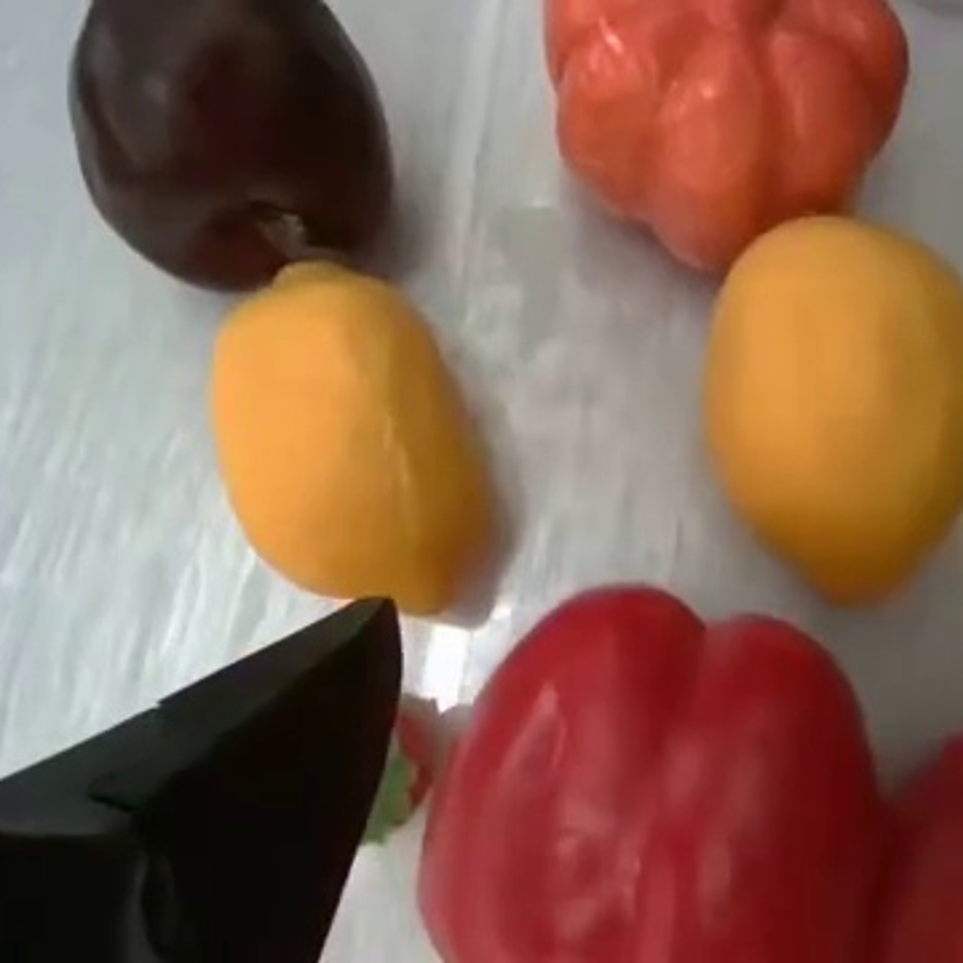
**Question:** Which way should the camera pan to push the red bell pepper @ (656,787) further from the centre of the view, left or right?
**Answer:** left

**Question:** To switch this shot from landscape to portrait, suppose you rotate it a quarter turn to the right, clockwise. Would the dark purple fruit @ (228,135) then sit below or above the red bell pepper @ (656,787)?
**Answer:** above

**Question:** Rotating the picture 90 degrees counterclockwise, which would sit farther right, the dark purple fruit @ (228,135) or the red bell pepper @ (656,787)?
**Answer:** the red bell pepper

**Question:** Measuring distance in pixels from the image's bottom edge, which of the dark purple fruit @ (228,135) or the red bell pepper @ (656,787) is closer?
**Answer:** the red bell pepper

